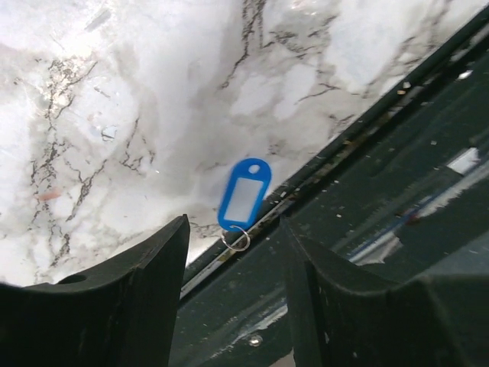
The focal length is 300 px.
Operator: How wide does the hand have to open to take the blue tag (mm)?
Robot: about 22 millimetres
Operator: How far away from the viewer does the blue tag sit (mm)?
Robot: about 164 millimetres
